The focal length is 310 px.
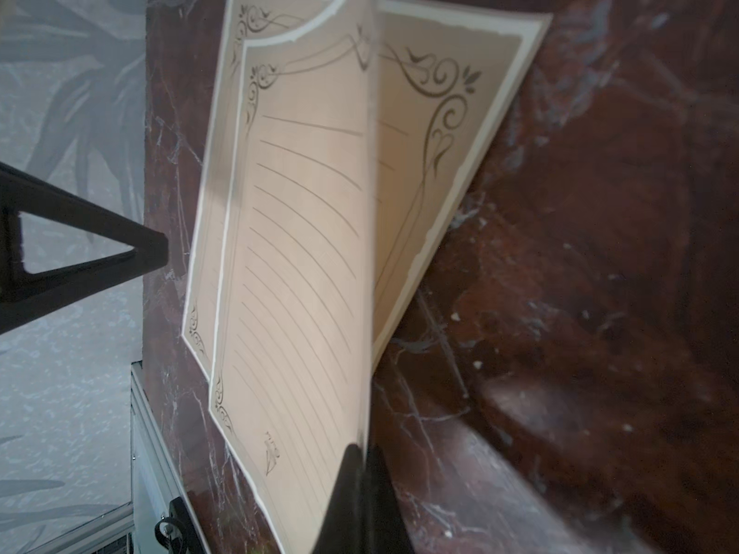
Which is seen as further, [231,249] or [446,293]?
[231,249]

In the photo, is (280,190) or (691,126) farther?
(280,190)

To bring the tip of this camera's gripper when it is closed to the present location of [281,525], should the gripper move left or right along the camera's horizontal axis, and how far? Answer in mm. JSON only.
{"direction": "left", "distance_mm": 52}

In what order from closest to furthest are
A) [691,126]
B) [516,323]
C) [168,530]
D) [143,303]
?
[691,126] → [516,323] → [168,530] → [143,303]

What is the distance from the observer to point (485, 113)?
0.300ft

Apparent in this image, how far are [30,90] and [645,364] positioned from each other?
49.0 cm

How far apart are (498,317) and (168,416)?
0.39 metres

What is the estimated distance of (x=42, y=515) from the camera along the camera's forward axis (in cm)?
45.3

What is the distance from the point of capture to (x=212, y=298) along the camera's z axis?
9.18 inches

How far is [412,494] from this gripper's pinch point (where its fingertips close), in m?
0.04

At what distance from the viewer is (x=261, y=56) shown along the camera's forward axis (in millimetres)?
167

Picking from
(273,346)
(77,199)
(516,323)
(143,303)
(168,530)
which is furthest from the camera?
(143,303)

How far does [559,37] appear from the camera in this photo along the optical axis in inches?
3.15

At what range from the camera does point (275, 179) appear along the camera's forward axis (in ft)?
0.54

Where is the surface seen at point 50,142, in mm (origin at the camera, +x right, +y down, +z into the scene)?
(-334, -131, 316)

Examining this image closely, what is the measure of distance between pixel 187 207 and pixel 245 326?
0.412 ft

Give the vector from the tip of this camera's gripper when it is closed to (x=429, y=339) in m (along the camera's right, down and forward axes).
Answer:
(0.023, -0.030, 0.017)

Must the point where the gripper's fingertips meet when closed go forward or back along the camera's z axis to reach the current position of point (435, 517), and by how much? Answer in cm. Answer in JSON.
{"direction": "forward", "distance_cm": 2.1}

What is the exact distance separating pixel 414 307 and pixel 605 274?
57 millimetres

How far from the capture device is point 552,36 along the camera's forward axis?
3.19 inches

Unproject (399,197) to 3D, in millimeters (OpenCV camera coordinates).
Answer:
(11, -27, 113)

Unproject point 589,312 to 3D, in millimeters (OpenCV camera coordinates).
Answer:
(55, 8, 80)

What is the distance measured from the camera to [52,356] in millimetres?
387

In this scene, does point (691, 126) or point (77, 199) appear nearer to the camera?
point (691, 126)

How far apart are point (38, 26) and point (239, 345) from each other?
353 millimetres

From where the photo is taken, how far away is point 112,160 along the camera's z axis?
14.01 inches

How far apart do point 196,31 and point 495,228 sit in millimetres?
255
